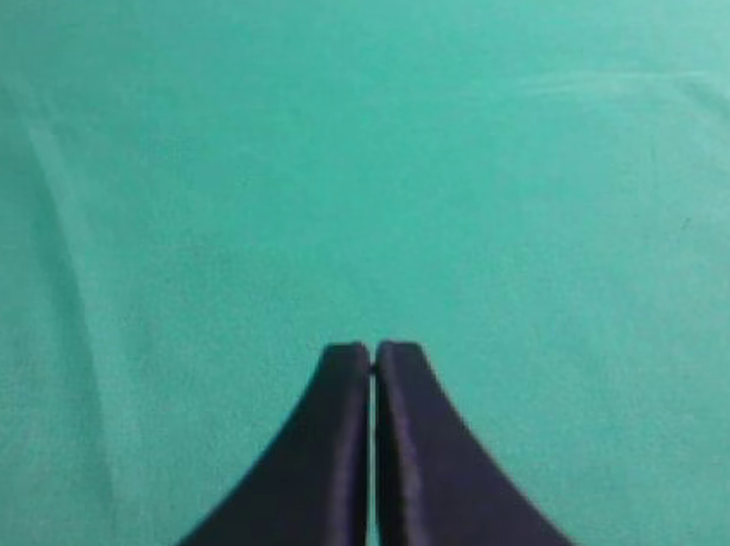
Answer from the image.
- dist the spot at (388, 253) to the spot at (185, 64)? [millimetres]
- 161 millimeters
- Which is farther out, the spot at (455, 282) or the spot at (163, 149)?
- The spot at (163, 149)
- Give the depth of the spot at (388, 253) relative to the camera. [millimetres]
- 321 millimeters
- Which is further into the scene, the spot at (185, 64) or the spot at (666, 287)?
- The spot at (185, 64)
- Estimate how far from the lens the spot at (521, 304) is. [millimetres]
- 301 millimeters
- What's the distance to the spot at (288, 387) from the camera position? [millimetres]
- 283 millimeters
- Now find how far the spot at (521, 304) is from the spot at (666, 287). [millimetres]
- 52 millimeters
